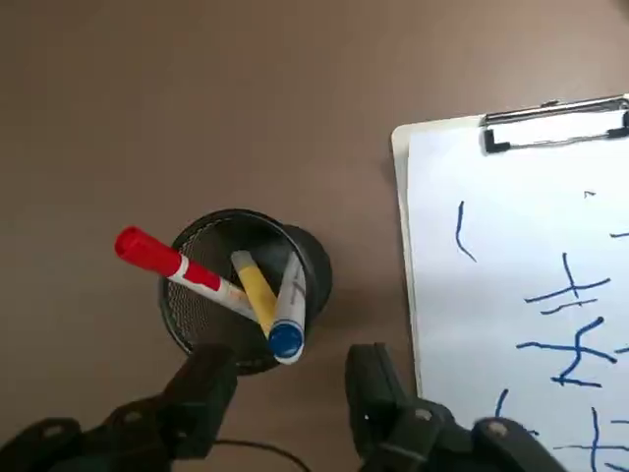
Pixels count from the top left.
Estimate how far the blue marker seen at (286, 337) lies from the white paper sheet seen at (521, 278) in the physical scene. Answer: Estimated: 7.3 in.
